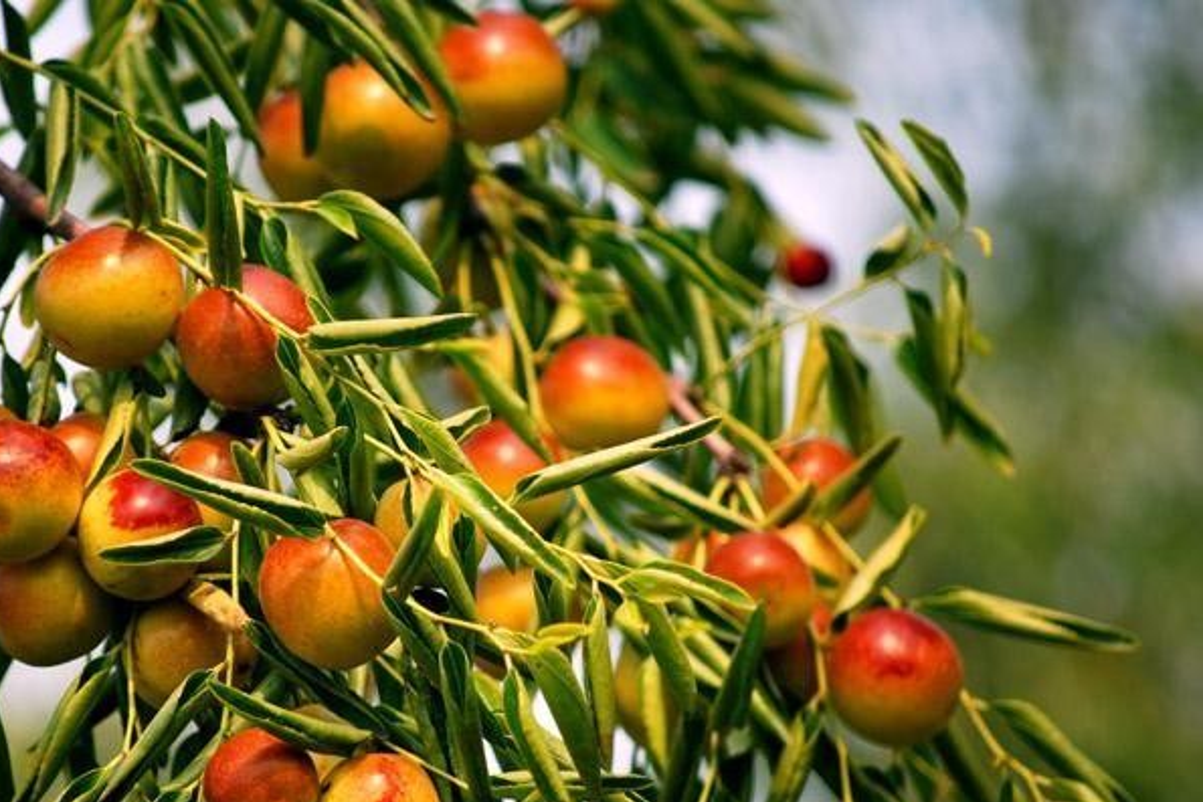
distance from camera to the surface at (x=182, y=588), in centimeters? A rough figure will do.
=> 56 cm
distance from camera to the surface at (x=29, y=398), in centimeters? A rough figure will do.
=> 59 cm
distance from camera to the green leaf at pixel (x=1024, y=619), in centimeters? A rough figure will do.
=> 69 cm
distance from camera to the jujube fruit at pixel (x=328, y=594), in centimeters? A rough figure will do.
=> 52 cm
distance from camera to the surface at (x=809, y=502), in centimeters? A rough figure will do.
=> 68 cm
